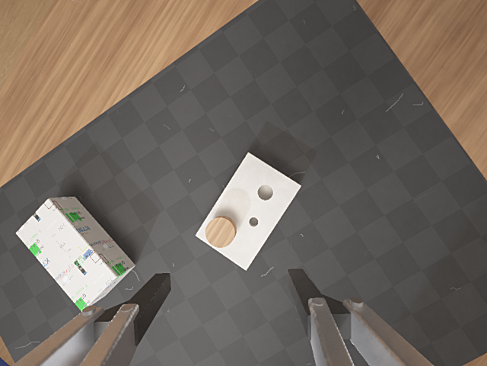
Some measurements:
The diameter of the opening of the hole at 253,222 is 9mm.
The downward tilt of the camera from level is 84°.
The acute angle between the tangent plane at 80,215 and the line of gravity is 0°.
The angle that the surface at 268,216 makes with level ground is 0°.
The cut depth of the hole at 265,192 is 13mm.
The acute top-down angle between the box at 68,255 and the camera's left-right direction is 46°.
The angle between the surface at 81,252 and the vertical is 90°.
